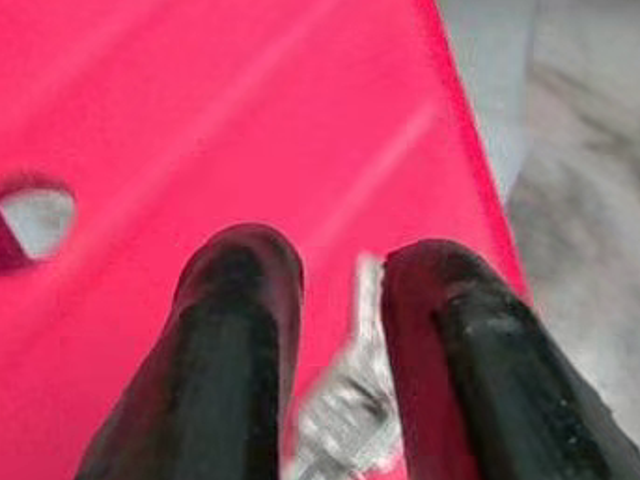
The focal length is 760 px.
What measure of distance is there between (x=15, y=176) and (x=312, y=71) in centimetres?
9.4

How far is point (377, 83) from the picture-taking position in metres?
0.23

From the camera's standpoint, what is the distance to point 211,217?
0.21 m

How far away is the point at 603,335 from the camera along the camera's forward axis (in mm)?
668

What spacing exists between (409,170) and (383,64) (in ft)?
0.14

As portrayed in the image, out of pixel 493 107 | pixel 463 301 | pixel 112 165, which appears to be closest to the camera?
pixel 463 301

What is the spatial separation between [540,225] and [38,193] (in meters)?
0.58

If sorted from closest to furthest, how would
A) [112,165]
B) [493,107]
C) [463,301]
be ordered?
[463,301] < [112,165] < [493,107]

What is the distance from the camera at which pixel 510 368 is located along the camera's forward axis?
65mm

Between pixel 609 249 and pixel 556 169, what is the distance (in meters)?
0.10

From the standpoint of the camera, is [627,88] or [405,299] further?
[627,88]

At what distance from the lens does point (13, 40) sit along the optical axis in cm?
24.0

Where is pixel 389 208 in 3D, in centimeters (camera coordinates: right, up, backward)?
(1.8, 0.9, -20.9)

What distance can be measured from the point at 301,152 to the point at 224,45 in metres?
0.05

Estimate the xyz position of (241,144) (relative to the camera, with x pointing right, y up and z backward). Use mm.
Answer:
(-24, 28, -220)

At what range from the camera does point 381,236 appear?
204 mm

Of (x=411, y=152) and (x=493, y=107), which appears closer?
(x=411, y=152)

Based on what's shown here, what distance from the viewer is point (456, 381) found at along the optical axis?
0.07 m

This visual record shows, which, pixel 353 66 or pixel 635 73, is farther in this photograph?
pixel 635 73

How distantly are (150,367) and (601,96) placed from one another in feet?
2.69

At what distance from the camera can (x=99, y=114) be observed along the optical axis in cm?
22.4

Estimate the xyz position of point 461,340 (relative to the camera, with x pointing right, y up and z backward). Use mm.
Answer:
(13, -9, -69)

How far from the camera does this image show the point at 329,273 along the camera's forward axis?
19.8cm
